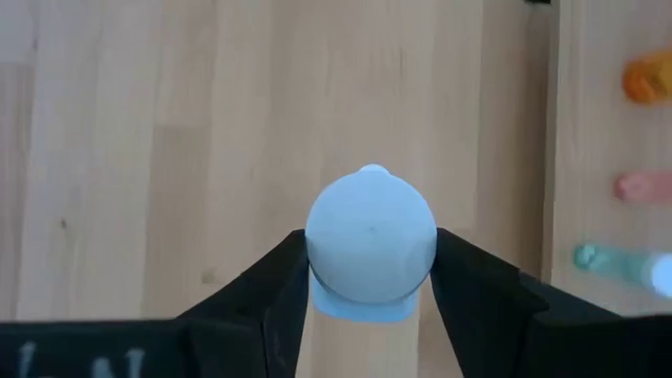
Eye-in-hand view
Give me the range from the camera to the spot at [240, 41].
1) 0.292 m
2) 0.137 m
1
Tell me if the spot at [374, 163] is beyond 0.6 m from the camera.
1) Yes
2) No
2
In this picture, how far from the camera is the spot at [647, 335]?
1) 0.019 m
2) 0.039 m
2
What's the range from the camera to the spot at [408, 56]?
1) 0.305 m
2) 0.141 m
1
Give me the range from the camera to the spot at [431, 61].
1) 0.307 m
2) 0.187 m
1
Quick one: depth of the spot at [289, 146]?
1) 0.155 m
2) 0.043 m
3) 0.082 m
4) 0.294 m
4
